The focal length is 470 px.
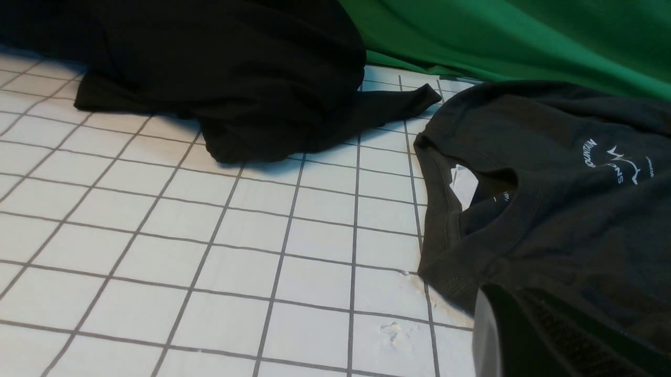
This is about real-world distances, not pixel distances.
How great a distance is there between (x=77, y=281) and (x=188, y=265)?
0.198 feet

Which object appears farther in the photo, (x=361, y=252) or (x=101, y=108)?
(x=101, y=108)

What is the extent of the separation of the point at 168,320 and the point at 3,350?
0.077 m

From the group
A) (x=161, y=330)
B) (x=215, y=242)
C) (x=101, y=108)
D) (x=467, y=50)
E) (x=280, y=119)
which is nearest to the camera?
(x=161, y=330)

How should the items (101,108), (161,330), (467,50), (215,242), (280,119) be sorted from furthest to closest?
(467,50)
(101,108)
(280,119)
(215,242)
(161,330)

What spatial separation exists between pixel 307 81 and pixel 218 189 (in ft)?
0.392

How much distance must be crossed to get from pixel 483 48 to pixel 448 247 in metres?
0.369

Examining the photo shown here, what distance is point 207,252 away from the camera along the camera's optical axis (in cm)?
30.3

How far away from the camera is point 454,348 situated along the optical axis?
269mm

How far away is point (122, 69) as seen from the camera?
1.334 feet

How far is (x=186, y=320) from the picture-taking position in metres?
0.260

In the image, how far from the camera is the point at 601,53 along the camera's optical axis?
59.6 centimetres

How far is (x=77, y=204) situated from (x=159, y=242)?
0.225 ft

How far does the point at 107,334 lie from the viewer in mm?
246

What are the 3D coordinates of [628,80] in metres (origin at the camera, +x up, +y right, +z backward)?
(0.143, 0.366, -0.599)

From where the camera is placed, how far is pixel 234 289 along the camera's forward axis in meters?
0.281

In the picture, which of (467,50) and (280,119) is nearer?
(280,119)

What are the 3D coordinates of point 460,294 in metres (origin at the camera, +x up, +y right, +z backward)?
(-0.062, 0.077, -0.297)

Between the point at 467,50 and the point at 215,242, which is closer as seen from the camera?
the point at 215,242

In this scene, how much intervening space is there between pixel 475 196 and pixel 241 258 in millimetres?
181

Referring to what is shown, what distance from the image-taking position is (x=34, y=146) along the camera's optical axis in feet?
1.210

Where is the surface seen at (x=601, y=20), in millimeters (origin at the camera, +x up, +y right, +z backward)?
(210, 318, -572)

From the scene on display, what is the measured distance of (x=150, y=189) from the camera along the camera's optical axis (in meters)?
0.347
